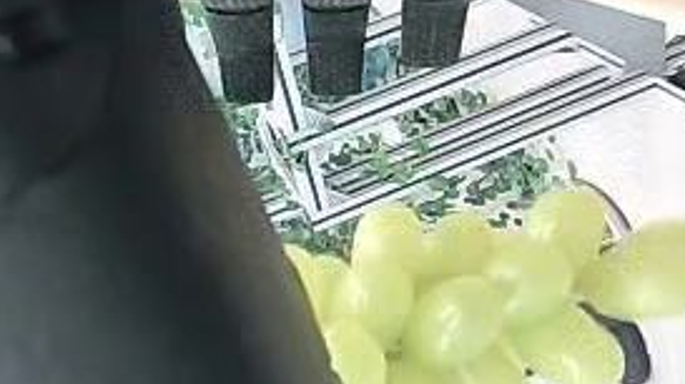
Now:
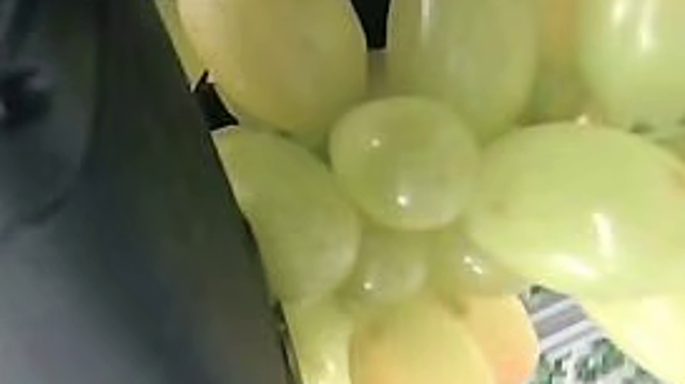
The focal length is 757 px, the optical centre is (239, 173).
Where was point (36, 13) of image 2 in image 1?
on the gripper
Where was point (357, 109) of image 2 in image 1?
out of view
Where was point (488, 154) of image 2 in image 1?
out of view
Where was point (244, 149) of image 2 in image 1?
out of view
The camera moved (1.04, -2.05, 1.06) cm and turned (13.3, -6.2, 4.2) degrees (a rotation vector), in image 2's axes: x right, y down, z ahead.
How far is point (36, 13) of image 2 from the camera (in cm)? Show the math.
In image 1: it moves with the camera, so can't triangulate
Depth by eye ≈ 5.3 cm
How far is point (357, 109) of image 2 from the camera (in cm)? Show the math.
In image 1: out of view, so can't triangulate
Depth by eye ≈ 10.1 cm
